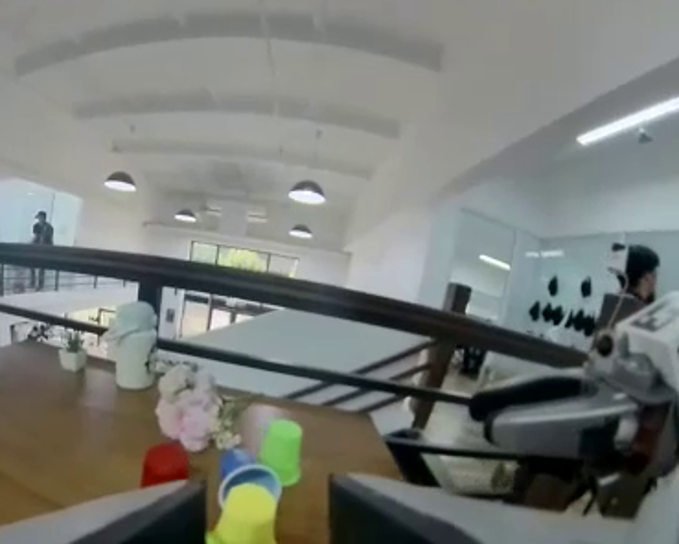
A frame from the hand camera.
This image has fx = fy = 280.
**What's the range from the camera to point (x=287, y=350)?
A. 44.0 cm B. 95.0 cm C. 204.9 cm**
C. 204.9 cm

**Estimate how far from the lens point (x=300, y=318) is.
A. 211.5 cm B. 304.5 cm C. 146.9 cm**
A. 211.5 cm

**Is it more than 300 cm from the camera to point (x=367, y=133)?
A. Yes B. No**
A. Yes

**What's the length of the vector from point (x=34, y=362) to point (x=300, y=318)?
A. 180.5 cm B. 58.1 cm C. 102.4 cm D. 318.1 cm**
A. 180.5 cm

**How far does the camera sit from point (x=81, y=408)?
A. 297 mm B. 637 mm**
A. 297 mm

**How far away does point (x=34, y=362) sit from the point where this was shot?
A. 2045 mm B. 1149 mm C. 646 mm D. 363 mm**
D. 363 mm

